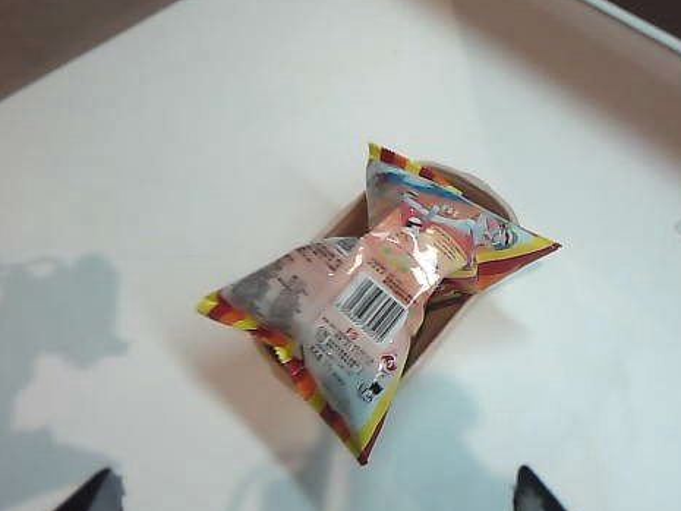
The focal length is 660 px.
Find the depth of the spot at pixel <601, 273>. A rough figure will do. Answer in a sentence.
From the viewpoint of this photo, the spot at pixel <601, 273> is 0.47 m away.
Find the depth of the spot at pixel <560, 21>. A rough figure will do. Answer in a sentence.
From the viewpoint of this photo, the spot at pixel <560, 21> is 0.61 m away.
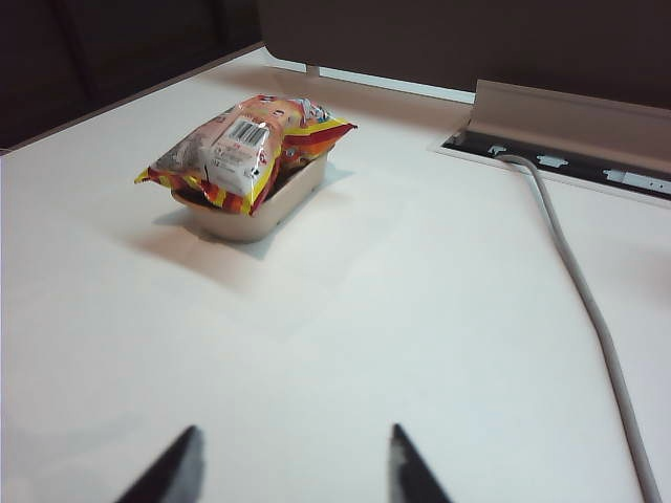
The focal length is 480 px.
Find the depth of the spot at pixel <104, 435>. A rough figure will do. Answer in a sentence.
From the viewpoint of this photo, the spot at pixel <104, 435> is 0.31 m away.
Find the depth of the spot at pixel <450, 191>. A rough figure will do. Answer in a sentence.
From the viewpoint of this photo, the spot at pixel <450, 191> is 0.53 m away.
